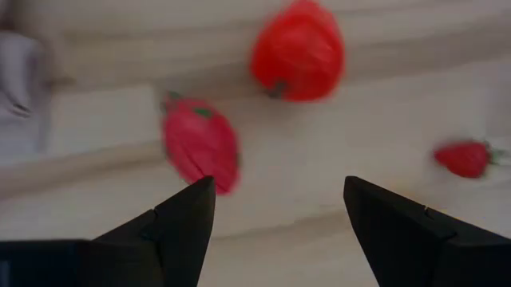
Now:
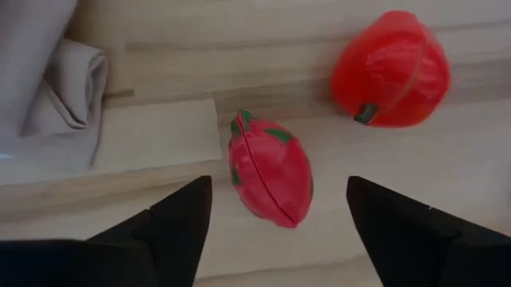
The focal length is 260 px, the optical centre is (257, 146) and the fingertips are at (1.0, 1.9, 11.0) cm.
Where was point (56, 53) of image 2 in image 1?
out of view
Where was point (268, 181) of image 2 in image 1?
[191, 152]
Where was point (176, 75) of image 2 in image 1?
[112, 62]
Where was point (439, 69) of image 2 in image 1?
[335, 52]
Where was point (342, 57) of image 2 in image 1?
[258, 41]
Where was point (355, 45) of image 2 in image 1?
[266, 30]
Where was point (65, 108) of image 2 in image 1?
[5, 95]
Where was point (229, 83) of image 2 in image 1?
[163, 68]
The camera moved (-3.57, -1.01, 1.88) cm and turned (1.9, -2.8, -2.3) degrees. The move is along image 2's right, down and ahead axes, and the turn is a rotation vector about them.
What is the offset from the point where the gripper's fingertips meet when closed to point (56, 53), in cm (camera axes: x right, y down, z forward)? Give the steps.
Same point in image 1: out of view, so can't triangulate
Depth by eye ≈ 14.3 cm
Right of the camera ≈ -11.2 cm
Down from the camera ≈ -5.2 cm
Offset = (right, down, depth) - fingertips = (-11.2, -5.2, 14.3) - (1.0, 1.9, 11.0) = (-12.2, -7.1, 3.3) cm
Would closing now pinch that exact spot? no
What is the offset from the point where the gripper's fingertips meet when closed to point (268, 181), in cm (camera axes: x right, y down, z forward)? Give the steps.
Same point in image 1: (191, 152)
Lens distortion: small
Corrected for the turn = (191, 152) rotated by (-1.9, 2.8, 2.3) degrees = (204, 158)
Shift in x = 204 - 268 = -64 px
Pixels from centre = 204 - 257 = -53 px
Depth = (focal length × move right - pixels from centre × move ahead) / shift = (260 × (-3.57) - (-53) × 1.88) / (-64) = (-928.2 - (-99.64)) / (-64) = -828.56 / (-64) = 12.9 cm
Right of the camera = (x - centre x) × depth / focal length = (268 - 257) × 12.9 / 260 = 0.5 cm
Down from the camera = (y - centre y) × depth / focal length = (181 - 146) × 12.9 / 260 = 1.7 cm
Offset = (right, down, depth) - fingertips = (0.5, 1.7, 12.9) - (1.0, 1.9, 11.0) = (-0.5, -0.2, 1.9) cm
Would closing now pinch that exact spot? no
